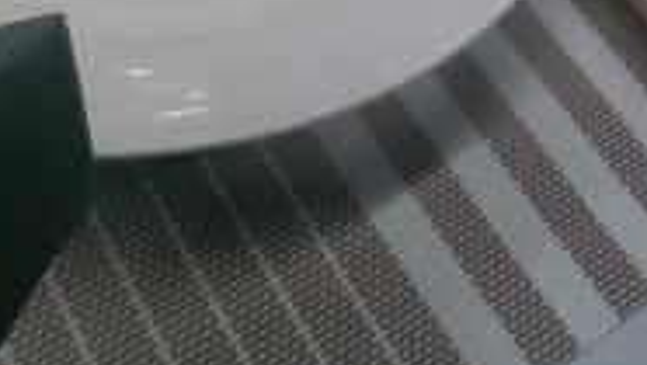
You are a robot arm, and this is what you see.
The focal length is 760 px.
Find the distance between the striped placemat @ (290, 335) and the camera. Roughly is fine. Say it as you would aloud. one hundred fifty-nine millimetres
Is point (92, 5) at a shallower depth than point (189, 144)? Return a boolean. false
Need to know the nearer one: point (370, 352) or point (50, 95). point (50, 95)
